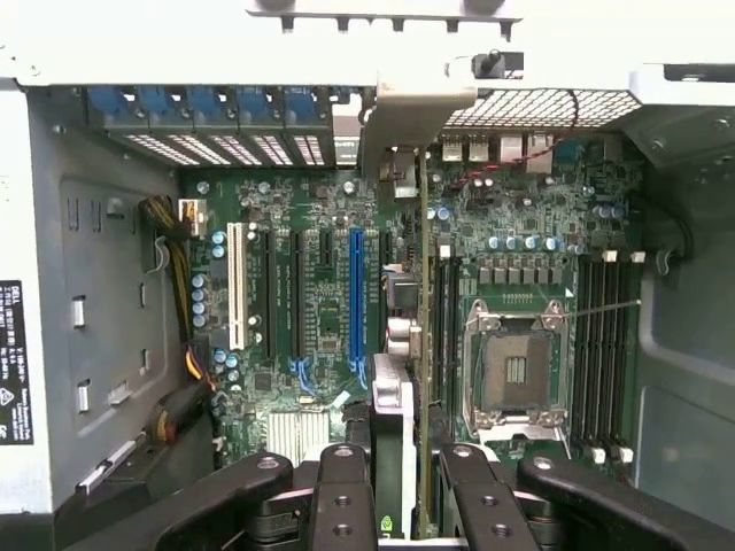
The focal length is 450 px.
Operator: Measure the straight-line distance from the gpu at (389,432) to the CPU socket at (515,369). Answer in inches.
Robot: 9.0 inches
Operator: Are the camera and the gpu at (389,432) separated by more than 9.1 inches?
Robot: No
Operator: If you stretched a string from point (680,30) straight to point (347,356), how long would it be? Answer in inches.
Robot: 13.6 inches
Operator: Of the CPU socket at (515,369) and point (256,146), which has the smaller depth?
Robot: Point (256,146)
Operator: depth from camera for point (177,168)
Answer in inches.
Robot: 12.0 inches
